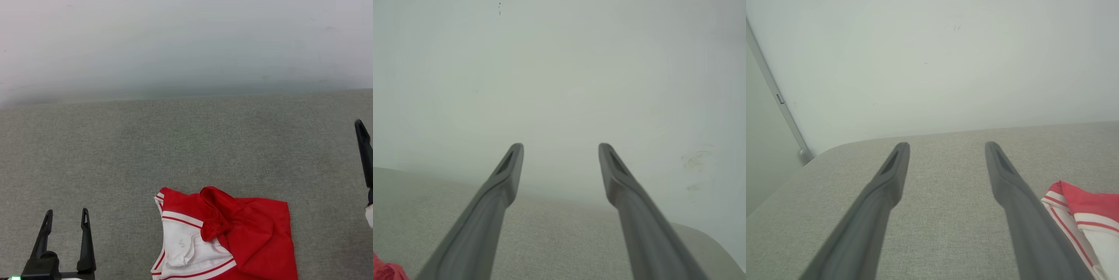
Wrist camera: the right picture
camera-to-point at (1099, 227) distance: 0.172 meters
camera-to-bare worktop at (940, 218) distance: 0.261 meters
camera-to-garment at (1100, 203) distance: 0.206 meters
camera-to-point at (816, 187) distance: 0.385 meters
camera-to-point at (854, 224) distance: 0.068 meters
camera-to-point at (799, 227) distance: 0.299 meters
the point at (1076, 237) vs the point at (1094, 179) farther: The point at (1094, 179)
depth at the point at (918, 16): 0.565 meters
